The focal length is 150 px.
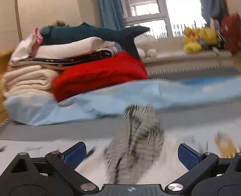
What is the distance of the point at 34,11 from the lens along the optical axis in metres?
1.24

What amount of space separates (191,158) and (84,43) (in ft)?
2.94

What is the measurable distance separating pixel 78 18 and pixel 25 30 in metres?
0.72

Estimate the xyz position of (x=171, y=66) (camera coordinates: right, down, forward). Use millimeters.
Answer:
(428, -271, 1198)

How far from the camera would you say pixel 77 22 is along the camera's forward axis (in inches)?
48.34

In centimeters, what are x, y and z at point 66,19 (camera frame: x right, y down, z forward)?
(-53.2, -75.8, 122.7)

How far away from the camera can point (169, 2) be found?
1716mm

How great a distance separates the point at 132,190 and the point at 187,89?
0.74 meters

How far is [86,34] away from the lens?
935 mm

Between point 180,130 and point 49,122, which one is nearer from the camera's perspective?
point 180,130

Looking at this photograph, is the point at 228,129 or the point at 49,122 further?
the point at 49,122

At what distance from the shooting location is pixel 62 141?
2.030 ft

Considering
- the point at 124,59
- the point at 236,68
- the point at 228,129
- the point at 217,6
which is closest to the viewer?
the point at 228,129

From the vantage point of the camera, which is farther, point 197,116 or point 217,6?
point 217,6

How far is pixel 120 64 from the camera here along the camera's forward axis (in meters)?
0.81

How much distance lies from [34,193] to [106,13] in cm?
196.7

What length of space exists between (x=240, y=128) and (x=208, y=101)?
0.24 meters

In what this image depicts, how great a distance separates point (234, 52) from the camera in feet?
3.25

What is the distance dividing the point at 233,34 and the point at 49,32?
153.1 cm

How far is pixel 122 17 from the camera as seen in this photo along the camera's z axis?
68.82 inches

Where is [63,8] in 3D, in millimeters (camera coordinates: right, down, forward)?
(-577, -882, 1195)

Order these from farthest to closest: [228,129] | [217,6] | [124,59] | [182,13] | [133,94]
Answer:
[182,13] > [217,6] > [124,59] > [133,94] > [228,129]

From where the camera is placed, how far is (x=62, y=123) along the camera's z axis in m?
0.79
